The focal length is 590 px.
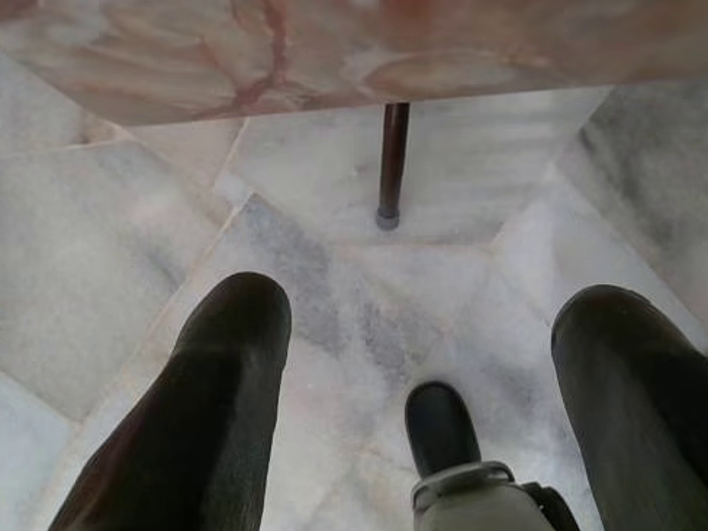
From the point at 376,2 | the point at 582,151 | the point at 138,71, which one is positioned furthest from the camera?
the point at 582,151

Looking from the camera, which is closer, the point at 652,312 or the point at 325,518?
the point at 652,312

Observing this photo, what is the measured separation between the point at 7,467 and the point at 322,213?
0.471 metres

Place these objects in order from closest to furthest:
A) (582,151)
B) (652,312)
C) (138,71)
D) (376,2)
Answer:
(652,312) → (376,2) → (138,71) → (582,151)

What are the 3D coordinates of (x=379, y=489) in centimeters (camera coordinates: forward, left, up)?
(64.4, -2.8, -25.0)

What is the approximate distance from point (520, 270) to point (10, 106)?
2.029ft

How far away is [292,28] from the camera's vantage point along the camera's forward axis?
0.289 m

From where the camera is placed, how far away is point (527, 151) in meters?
0.649

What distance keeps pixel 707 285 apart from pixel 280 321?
0.660 meters

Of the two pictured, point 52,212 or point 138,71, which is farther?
point 52,212

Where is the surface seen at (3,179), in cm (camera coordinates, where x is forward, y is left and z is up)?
(70.8, 40.9, 10.0)

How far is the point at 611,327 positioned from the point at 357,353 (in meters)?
0.575

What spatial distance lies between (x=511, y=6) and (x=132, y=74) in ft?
0.665

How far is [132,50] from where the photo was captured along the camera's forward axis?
0.992ft

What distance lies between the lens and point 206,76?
1.109 feet

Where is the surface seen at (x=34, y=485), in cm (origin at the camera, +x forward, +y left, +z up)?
(68.6, 37.1, -25.6)

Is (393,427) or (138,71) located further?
(393,427)

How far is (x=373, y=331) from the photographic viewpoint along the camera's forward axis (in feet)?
2.146

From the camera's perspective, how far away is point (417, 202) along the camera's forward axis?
657 mm

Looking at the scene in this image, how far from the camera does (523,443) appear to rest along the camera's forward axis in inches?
24.93

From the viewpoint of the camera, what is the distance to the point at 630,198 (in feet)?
2.091

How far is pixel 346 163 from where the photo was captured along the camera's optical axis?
26.18 inches

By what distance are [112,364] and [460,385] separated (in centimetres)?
39.8
